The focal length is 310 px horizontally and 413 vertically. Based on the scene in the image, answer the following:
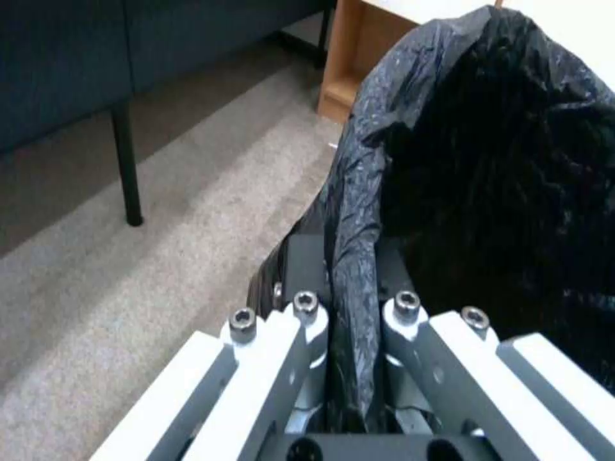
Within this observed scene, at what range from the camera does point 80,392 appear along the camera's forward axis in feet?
1.273

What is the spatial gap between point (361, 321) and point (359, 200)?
3.2cm

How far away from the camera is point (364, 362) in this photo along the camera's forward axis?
8.9 centimetres

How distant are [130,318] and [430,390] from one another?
0.484 metres

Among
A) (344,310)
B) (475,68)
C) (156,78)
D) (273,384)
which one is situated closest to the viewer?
(273,384)

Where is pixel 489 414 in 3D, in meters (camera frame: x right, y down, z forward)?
(0.037, 0.028, 0.062)

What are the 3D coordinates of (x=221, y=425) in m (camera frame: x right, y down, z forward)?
(-0.017, 0.029, 0.062)

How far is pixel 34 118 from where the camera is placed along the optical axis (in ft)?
1.109

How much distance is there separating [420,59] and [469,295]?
14.7 cm

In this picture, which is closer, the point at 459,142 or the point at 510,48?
the point at 510,48

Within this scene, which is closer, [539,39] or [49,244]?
[539,39]

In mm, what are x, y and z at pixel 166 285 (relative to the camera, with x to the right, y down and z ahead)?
(-229, 68, 509)

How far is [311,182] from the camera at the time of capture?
0.776 metres

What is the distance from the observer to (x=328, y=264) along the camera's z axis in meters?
0.108

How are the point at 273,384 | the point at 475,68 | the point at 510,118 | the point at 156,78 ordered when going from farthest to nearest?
the point at 156,78
the point at 510,118
the point at 475,68
the point at 273,384

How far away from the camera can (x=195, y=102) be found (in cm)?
89.5

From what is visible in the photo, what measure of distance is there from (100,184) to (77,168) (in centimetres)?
6.2

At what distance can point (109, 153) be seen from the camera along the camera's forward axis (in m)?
0.671

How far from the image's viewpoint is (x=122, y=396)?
396mm

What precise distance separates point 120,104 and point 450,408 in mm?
532

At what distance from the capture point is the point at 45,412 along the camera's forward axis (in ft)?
1.205

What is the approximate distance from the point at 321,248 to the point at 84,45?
0.397 metres

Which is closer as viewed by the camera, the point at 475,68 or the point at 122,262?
the point at 475,68
